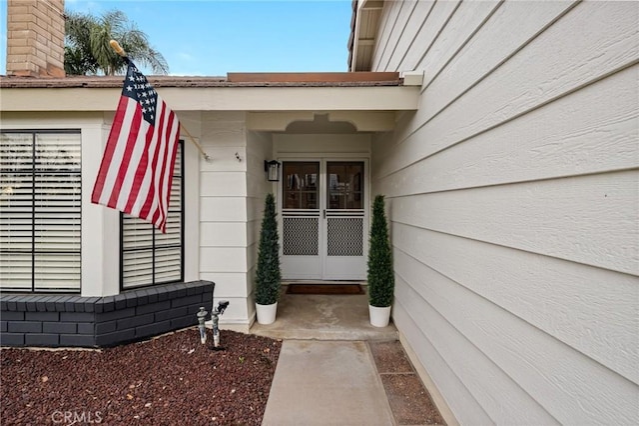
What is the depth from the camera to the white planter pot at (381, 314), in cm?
332.6
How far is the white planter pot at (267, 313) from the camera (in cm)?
336.1
